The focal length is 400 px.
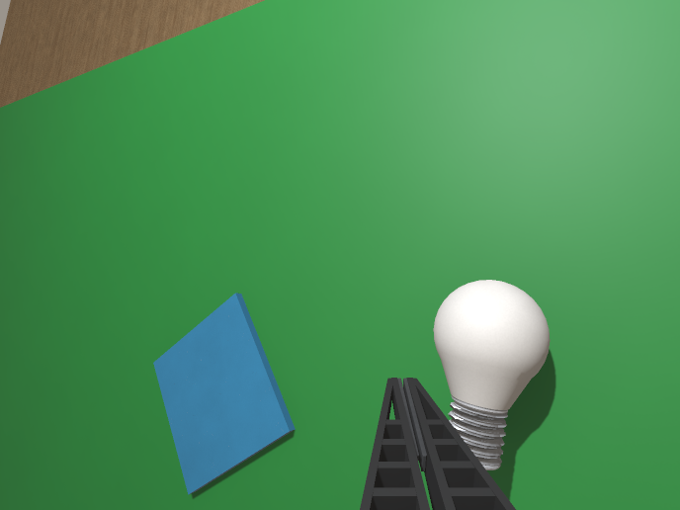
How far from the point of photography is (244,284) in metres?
0.31

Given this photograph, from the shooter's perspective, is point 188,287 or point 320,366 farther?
point 188,287

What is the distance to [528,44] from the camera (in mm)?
224

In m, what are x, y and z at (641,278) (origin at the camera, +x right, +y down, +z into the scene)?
(0.138, 0.011, 0.179)

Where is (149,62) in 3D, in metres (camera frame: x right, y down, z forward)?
(-0.206, -0.209, 0.433)

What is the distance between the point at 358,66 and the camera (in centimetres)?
28.4

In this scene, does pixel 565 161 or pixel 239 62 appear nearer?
pixel 565 161

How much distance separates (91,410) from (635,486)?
425mm

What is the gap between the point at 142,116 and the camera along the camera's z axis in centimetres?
42.2

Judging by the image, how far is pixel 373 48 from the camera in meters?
0.28

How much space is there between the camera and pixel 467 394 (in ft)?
0.57

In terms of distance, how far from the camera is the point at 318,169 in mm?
287

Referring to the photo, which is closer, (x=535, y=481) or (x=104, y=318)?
(x=535, y=481)

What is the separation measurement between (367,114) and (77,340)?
14.73 inches

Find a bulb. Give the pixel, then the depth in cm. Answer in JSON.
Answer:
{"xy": [488, 359], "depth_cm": 16.2}

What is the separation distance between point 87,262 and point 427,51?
1.306 feet

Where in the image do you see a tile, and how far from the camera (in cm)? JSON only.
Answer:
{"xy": [220, 395], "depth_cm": 29.2}

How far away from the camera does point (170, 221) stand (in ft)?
1.21

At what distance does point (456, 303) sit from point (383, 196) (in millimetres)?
102
